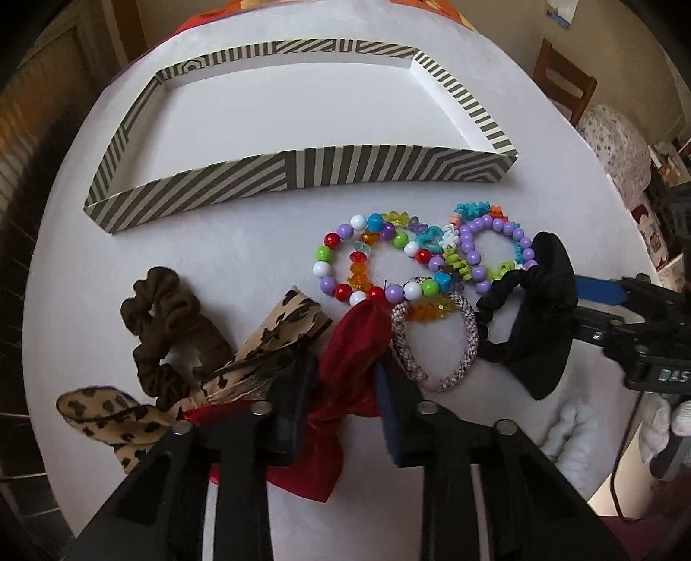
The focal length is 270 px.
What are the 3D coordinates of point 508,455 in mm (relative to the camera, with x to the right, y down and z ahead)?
(45, 46, 52)

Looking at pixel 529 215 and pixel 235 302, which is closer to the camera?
pixel 235 302

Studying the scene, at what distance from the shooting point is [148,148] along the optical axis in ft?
0.55

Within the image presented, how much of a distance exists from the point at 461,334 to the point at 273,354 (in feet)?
0.35

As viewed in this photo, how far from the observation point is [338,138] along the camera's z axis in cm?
18.8

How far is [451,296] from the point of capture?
140mm

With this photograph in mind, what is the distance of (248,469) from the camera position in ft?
0.17

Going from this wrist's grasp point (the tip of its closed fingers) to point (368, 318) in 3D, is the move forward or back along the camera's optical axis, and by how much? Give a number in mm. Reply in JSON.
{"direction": "back", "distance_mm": 28}

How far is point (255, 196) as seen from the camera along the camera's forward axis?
160mm

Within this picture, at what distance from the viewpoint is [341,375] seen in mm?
100

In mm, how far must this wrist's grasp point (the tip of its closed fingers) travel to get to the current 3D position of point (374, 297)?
34

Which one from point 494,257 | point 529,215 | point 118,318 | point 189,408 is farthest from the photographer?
point 529,215

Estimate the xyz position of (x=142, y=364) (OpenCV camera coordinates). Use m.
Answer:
(-0.103, 0.038, 0.102)

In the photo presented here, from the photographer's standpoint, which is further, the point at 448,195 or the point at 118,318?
the point at 448,195

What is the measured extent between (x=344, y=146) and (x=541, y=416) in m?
0.22

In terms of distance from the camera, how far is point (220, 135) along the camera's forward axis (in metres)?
0.18

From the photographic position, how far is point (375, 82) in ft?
0.76

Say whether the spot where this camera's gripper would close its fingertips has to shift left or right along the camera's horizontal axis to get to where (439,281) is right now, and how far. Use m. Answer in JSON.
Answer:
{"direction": "right", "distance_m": 0.048}

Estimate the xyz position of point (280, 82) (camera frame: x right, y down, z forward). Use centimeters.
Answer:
(-6.9, -22.1, 21.3)

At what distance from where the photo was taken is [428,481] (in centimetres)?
5.5

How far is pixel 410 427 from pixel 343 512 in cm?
8.8

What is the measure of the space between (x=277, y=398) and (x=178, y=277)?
0.303 feet

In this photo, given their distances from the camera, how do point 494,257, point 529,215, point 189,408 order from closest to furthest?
point 189,408 → point 494,257 → point 529,215

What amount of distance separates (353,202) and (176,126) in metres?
0.20

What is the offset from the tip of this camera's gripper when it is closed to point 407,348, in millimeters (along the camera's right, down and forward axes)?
(31, -5, 0)

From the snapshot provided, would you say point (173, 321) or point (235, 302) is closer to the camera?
point (173, 321)

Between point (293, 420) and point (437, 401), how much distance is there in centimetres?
9.1
